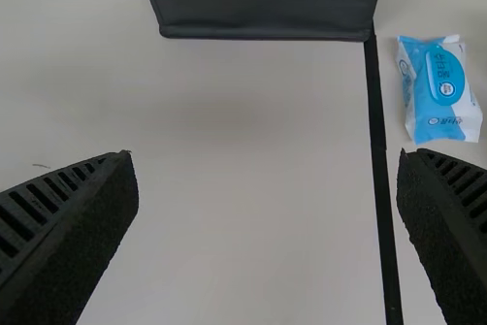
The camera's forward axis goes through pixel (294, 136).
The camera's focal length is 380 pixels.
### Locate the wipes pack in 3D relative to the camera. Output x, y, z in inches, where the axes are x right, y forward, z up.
(6.7, 17.3, 1.4)

